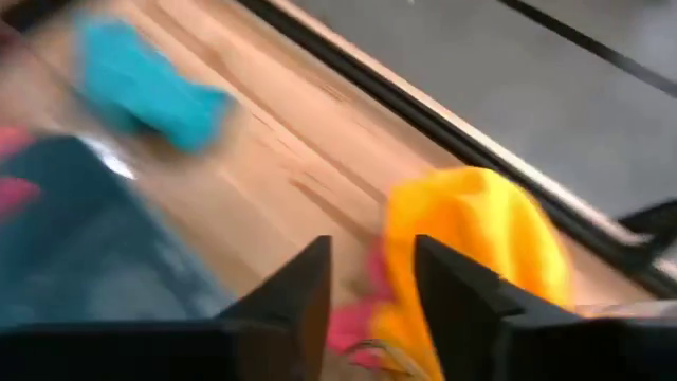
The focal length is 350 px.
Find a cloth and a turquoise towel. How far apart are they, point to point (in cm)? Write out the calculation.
Cloth: at (461, 205), depth ≈ 26.0 cm
Turquoise towel: at (140, 94), depth ≈ 37.5 cm
Gap across the image ≈ 33.4 cm
Depth gap = 37.5 - 26.0 = 11.5 cm
Straight-line distance = sqrt(gap across the image^2 + depth gap^2) = sqrt(33.4^2 + 11.5^2) = 35.3 cm
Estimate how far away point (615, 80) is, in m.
1.445
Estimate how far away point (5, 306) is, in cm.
31.4
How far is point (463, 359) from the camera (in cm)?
7.3
